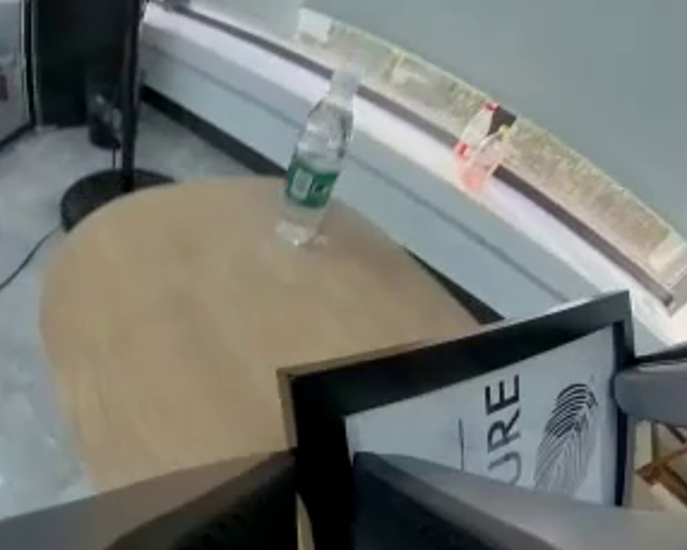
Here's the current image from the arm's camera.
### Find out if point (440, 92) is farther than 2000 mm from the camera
No

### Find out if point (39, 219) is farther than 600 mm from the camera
Yes

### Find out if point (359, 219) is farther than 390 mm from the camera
Yes

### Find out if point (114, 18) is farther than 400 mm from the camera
Yes

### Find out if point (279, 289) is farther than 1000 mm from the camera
No

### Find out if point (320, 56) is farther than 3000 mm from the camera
No

